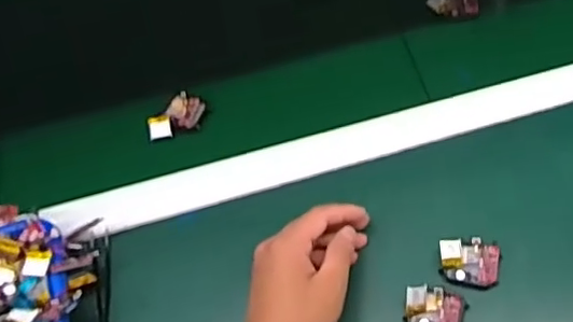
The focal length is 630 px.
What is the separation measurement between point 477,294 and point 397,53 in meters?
0.262

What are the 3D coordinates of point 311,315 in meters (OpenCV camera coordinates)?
(0.021, 0.111, 0.469)

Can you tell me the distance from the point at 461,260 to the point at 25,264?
1.139 ft

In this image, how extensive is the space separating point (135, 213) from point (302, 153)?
15.6cm

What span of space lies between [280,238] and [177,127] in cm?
19.5

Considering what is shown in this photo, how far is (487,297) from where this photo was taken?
49.5 centimetres

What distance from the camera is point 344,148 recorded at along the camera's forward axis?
23.78 inches

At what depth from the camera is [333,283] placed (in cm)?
47.8

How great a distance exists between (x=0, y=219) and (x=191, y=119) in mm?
174

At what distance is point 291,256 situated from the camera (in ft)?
1.563

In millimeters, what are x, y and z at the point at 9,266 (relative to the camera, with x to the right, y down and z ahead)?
(-211, 81, 552)

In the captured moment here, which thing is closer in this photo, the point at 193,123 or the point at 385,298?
the point at 385,298

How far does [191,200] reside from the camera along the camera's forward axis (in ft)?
1.968

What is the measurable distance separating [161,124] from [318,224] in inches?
8.35

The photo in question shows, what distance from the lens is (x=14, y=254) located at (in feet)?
1.833

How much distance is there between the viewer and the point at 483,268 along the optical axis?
1.646 ft

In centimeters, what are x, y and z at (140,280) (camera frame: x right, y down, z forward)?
(-11.7, 9.9, 57.0)

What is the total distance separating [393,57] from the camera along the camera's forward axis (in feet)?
2.083

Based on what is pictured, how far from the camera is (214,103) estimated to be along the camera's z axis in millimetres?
631
